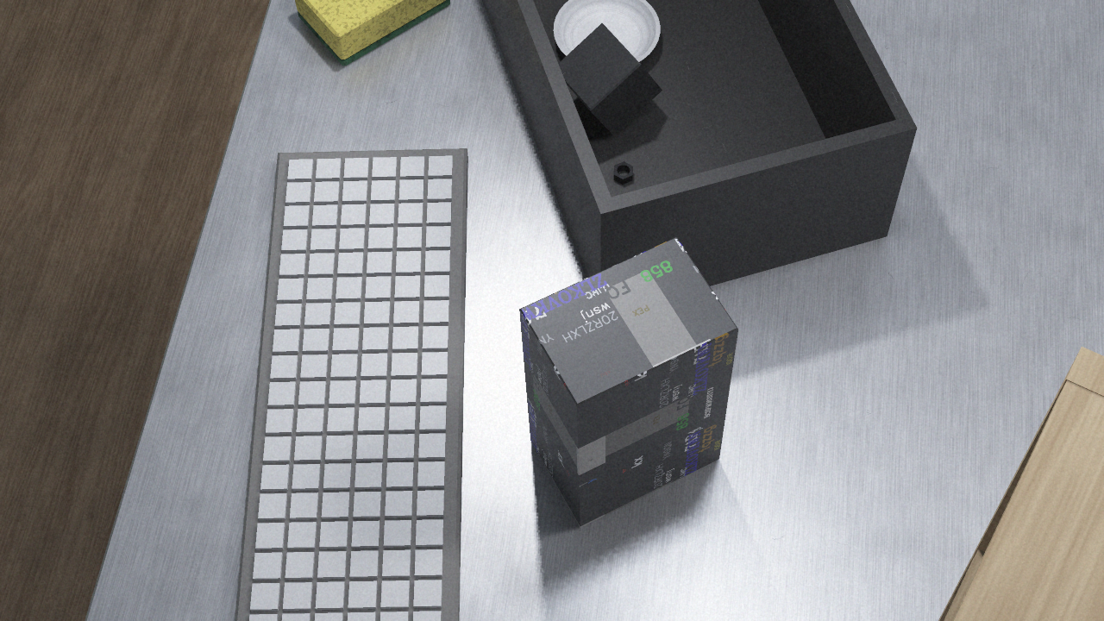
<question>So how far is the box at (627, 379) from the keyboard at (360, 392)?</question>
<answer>Roughly 230 millimeters.</answer>
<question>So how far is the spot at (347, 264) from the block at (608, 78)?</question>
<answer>Roughly 212 millimeters.</answer>
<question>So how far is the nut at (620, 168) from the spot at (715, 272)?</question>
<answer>Roughly 108 millimeters.</answer>
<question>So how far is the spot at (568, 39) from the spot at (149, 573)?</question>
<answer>Roughly 472 millimeters.</answer>
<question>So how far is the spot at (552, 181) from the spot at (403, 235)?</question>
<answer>Roughly 109 millimeters.</answer>
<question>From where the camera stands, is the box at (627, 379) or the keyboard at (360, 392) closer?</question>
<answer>Closer: the box</answer>
